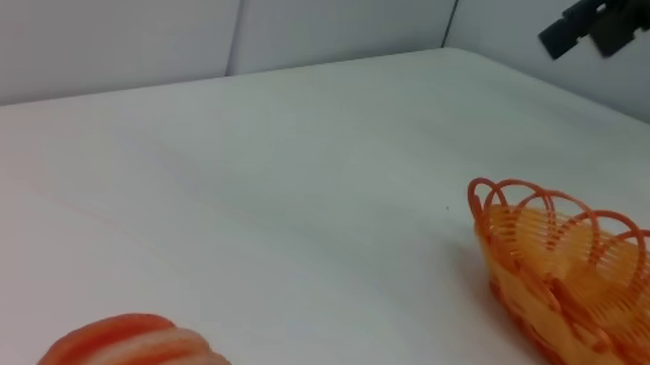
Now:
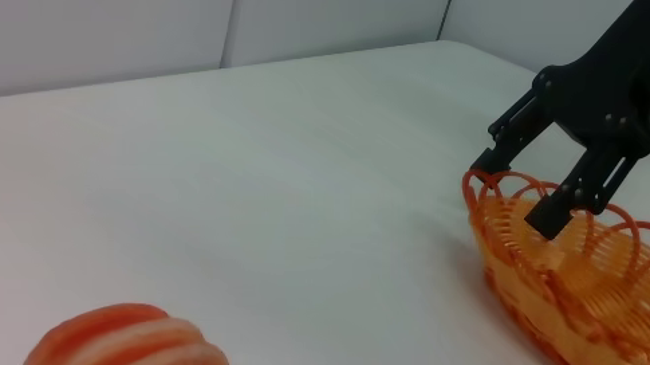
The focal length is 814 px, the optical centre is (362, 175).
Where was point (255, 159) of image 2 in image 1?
[261, 167]
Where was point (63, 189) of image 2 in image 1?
[70, 198]
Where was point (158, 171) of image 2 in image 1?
[165, 179]
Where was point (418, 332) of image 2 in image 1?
[424, 341]
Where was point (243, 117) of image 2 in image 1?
[249, 125]
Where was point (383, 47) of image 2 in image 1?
[389, 54]
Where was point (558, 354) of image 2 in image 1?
[564, 364]
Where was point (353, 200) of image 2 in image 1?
[358, 208]
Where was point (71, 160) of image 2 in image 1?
[78, 168]
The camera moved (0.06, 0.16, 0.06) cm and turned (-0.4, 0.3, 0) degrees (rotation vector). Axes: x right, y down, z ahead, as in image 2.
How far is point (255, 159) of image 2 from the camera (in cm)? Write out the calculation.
Match in image 1: (261, 167)
Lens distortion: small
Without the rotation = (261, 167) rotated by (0.4, -0.3, 0) degrees = (257, 161)
Parallax in x = 257 - 255 = 2 px, too small to triangulate
Depth: about 48.0 cm
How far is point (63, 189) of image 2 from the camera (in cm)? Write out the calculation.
Match in image 1: (70, 198)
Lens distortion: small
Without the rotation = (70, 198) rotated by (0.4, -0.3, 0) degrees = (65, 192)
Parallax in y = 192 - 189 = 3 px, too small to triangulate
Depth: about 38.8 cm
